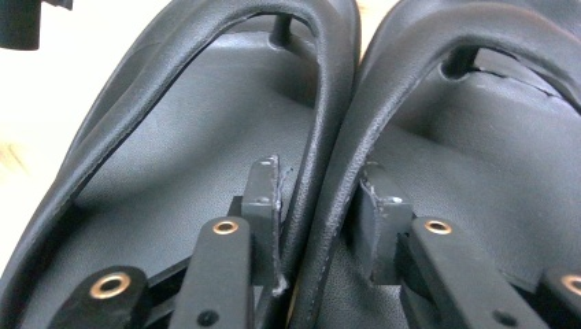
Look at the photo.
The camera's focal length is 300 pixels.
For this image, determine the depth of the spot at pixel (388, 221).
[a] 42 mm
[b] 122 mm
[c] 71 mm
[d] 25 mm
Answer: c
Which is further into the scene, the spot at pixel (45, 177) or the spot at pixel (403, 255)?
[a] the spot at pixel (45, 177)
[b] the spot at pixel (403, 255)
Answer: a
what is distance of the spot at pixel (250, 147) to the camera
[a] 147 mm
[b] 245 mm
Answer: a
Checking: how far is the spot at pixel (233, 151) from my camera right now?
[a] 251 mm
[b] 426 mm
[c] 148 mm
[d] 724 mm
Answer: c
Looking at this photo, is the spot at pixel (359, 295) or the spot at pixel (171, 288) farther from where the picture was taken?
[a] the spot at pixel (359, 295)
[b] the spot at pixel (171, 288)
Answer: a
